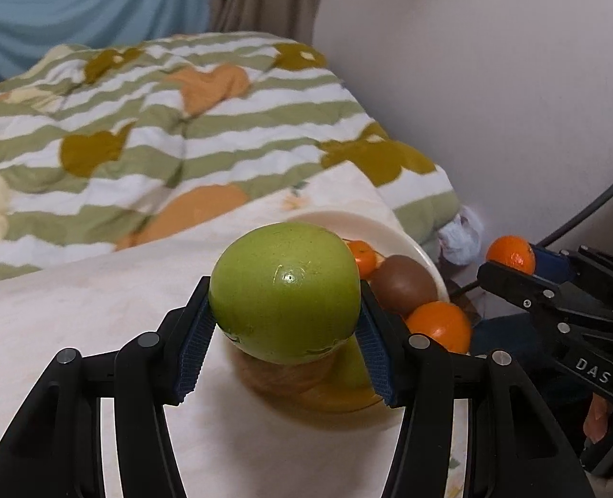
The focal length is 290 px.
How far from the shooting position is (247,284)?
0.280 ft

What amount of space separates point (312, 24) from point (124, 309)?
4.207 feet

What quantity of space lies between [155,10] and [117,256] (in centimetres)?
125.2

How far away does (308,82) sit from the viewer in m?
0.738

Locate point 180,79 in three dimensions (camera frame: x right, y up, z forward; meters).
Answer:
(-0.317, 0.424, 0.606)

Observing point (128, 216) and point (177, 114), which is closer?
point (128, 216)

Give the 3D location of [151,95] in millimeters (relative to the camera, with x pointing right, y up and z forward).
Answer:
(-358, 346, 544)

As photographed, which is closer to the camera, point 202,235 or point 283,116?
point 202,235

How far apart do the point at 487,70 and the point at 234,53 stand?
2.450 ft

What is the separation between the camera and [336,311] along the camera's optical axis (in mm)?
88

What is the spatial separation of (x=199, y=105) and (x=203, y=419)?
66.1 cm

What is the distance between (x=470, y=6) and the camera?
44.1 cm

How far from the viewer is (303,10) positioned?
0.929m

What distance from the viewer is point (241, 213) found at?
307mm

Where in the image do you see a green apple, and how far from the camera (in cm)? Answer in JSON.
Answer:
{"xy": [284, 292], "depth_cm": 8.4}

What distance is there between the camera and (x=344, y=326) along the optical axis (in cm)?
9.1

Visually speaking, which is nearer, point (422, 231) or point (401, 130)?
point (422, 231)

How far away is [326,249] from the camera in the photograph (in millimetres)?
94
